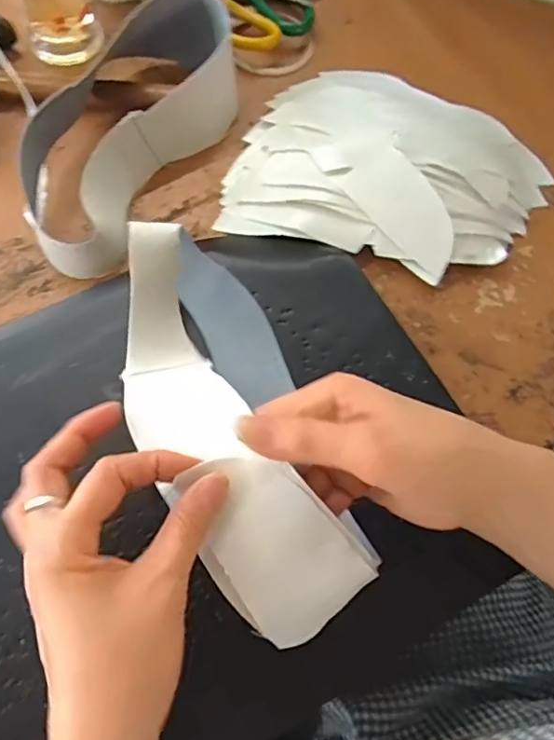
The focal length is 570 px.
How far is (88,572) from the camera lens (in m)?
0.23

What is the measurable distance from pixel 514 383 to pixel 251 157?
11.15 inches

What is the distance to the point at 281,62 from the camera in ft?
1.80

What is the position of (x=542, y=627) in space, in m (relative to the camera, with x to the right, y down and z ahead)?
(0.206, 0.200, 0.455)

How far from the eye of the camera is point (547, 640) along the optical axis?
449 mm

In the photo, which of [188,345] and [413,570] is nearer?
[188,345]

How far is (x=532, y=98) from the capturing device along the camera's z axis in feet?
1.78

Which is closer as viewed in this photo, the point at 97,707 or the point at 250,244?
the point at 97,707

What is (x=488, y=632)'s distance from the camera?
1.462ft

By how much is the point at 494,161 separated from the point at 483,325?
15.1cm

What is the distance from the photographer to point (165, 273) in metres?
0.38

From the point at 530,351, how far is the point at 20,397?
378 millimetres

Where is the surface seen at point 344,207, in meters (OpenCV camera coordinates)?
(0.053, -0.130, 0.456)

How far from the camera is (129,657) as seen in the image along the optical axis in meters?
0.23

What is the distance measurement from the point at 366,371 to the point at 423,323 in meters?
0.07

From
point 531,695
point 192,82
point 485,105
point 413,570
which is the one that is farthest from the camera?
point 413,570

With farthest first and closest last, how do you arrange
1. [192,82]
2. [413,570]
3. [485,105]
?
[413,570] > [485,105] > [192,82]

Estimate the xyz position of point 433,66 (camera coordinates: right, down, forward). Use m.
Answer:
(0.157, -0.306, 0.579)

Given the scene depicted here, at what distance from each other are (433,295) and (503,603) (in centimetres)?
25.0

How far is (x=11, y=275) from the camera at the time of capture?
0.44m

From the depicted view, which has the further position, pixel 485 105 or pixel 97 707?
pixel 485 105

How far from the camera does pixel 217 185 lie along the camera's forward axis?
19.17 inches

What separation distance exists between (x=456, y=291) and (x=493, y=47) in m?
0.28
